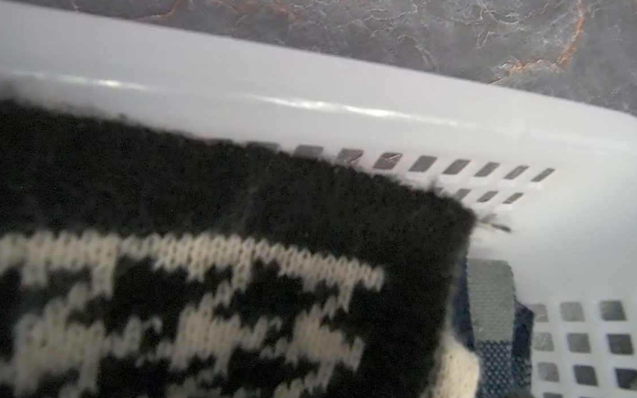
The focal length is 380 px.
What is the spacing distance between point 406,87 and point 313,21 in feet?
0.45

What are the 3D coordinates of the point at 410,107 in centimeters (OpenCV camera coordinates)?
(2.2, -2.0, 8.9)

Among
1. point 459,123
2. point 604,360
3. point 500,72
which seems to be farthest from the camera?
point 500,72

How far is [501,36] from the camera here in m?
0.25

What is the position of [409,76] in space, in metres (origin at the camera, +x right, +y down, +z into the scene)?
(0.023, -0.028, 0.091)

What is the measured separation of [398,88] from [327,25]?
137 millimetres

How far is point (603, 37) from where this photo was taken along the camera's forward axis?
0.925 ft

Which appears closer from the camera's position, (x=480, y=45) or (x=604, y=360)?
(x=604, y=360)

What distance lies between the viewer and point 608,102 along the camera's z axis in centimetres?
26.4

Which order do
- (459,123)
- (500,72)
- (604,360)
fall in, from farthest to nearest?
1. (500,72)
2. (604,360)
3. (459,123)

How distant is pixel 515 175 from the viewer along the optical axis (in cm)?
11.1

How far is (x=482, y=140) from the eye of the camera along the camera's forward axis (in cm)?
9.6

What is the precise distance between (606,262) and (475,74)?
141mm

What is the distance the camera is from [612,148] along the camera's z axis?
0.10 metres

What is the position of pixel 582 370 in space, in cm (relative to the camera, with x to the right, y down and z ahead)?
(10.2, 6.2, 13.9)

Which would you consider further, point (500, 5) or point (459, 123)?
point (500, 5)

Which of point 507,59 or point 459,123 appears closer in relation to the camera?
point 459,123

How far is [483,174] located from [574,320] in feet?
0.25

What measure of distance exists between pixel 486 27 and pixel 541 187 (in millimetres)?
169

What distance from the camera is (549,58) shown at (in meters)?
0.26

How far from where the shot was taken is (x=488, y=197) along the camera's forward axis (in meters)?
0.12

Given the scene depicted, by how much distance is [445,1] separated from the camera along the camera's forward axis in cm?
23.9
